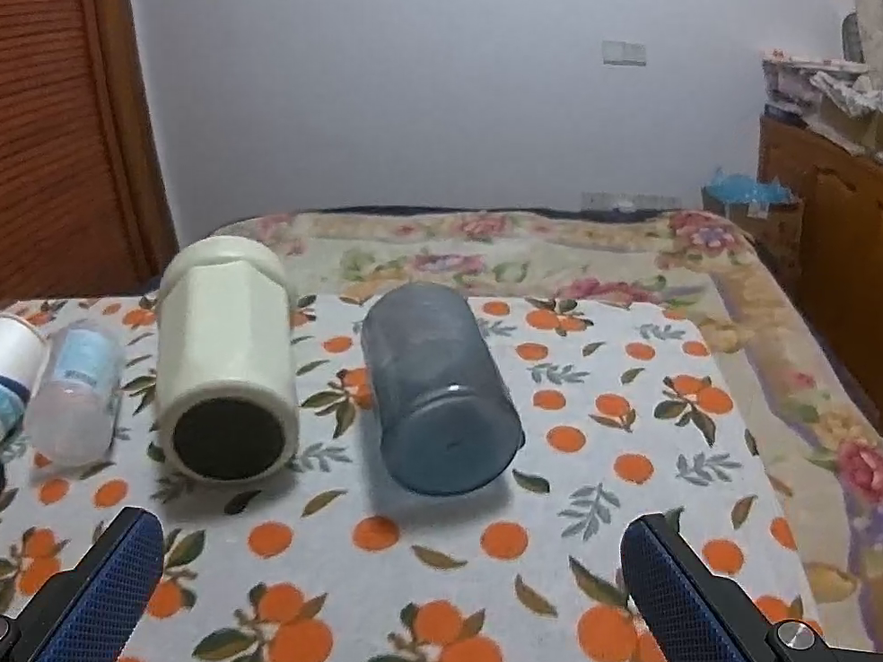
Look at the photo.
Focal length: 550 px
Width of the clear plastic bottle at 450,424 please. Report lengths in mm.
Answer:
58 millimeters
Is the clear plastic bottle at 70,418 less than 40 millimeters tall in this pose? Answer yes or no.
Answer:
No
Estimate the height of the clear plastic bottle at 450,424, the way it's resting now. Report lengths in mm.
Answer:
64 millimeters
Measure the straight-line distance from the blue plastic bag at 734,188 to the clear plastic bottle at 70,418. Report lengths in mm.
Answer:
2027 millimeters
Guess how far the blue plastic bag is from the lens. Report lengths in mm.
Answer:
1614 millimeters
